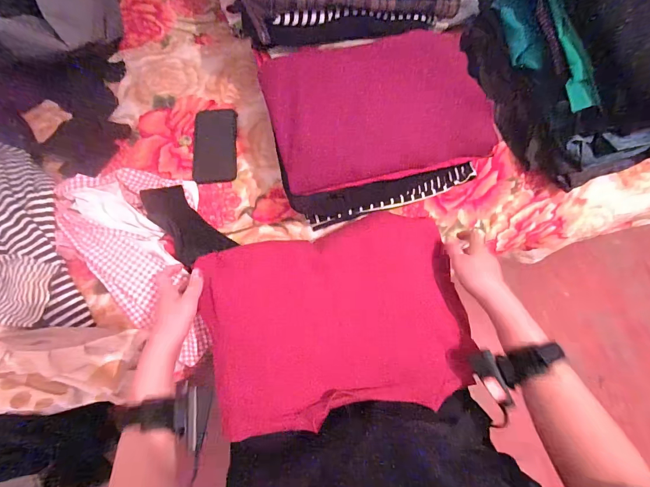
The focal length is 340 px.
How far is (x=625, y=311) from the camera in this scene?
121.0cm

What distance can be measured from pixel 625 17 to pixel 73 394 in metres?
0.974

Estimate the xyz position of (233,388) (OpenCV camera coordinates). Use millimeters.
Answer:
(-118, 188, 440)

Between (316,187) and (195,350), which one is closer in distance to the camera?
(316,187)

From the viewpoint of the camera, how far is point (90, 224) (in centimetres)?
55.6

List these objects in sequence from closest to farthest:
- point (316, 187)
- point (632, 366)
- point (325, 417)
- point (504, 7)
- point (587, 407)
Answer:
point (587, 407) → point (325, 417) → point (316, 187) → point (504, 7) → point (632, 366)

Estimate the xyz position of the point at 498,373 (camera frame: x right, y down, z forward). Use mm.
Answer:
(212, 159, 415)

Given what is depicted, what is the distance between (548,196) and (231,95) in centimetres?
65.4

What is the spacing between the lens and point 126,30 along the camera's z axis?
783 millimetres

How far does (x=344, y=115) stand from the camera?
525mm

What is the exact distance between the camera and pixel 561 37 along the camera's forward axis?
51.2cm

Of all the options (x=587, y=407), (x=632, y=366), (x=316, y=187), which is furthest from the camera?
(x=632, y=366)

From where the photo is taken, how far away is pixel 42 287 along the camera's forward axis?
515mm

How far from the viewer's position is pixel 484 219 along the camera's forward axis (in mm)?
634

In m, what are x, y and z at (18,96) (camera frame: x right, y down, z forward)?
(-0.646, -0.311, 0.719)

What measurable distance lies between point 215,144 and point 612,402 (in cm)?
171.2

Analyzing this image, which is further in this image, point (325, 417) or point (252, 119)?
point (252, 119)

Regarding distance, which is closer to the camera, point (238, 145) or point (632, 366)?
point (238, 145)

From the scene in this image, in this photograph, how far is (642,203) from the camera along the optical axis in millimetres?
683

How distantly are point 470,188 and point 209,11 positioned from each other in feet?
2.403

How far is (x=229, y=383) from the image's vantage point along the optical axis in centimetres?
44.1

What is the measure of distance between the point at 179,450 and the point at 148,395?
69mm

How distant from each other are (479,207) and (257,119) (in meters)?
0.461
